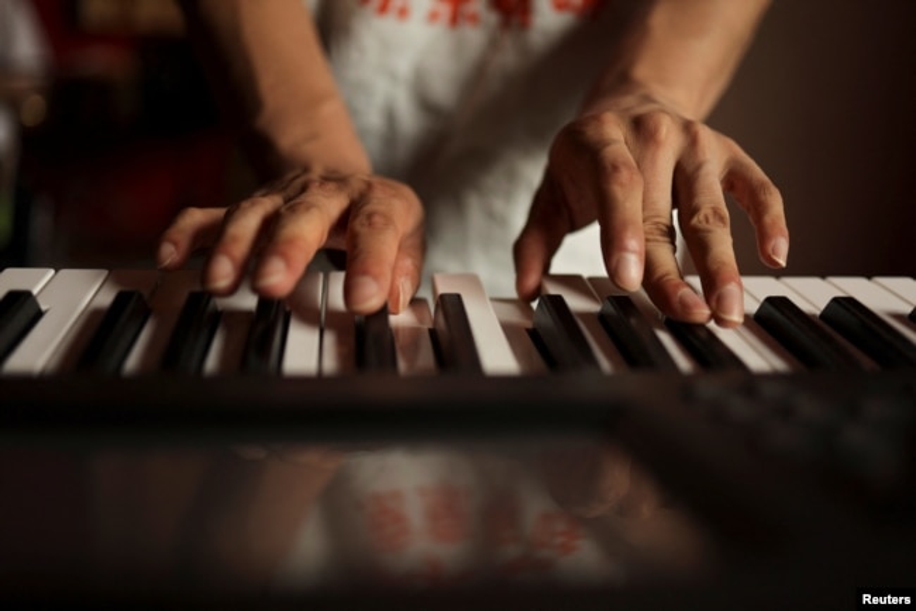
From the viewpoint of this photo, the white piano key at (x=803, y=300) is 64 cm away.
